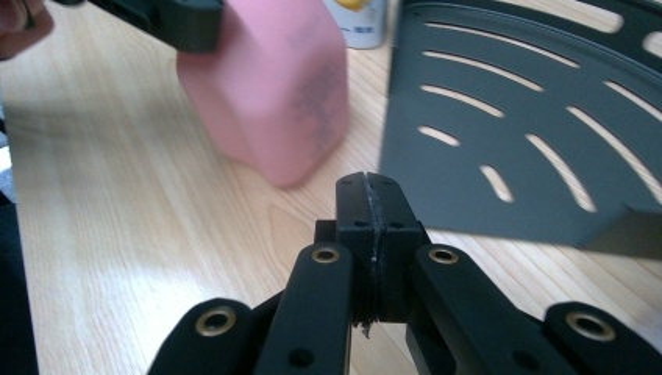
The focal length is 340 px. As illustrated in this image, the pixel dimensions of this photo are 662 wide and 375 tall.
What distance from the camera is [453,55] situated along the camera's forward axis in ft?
0.85

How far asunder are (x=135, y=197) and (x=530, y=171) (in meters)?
0.23

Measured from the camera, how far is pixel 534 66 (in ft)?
0.80

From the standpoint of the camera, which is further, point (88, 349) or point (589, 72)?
point (589, 72)

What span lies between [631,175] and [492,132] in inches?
2.97

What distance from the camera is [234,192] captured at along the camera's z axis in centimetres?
19.9

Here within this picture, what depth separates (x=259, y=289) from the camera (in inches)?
6.50

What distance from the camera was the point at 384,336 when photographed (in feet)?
0.49

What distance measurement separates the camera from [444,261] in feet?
0.23

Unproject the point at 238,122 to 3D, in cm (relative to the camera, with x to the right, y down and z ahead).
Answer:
(-4.2, -2.9, 15.4)

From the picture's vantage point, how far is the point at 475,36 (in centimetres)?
26.9

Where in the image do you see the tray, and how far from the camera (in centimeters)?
(530, 117), 21.6 centimeters

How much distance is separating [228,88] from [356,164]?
3.60 inches

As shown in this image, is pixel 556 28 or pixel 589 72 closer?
pixel 589 72

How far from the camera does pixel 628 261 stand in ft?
0.53

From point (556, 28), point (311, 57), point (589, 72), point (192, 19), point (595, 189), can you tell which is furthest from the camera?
point (556, 28)

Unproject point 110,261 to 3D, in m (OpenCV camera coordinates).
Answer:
(-0.117, 0.040, 0.179)

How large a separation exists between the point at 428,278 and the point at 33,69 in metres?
0.37
